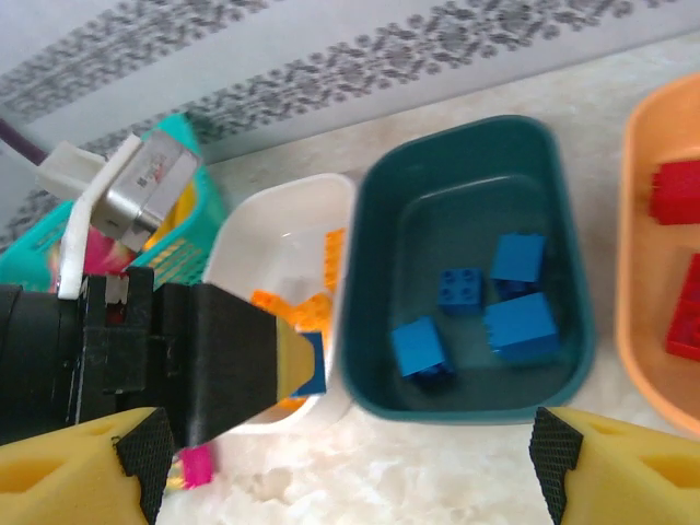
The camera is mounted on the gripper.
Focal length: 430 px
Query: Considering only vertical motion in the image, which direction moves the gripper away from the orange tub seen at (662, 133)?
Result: down
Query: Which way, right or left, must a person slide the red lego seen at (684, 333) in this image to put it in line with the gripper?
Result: left
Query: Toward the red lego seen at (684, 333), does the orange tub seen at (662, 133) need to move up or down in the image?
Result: down
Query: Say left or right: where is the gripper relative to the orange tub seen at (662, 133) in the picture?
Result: left
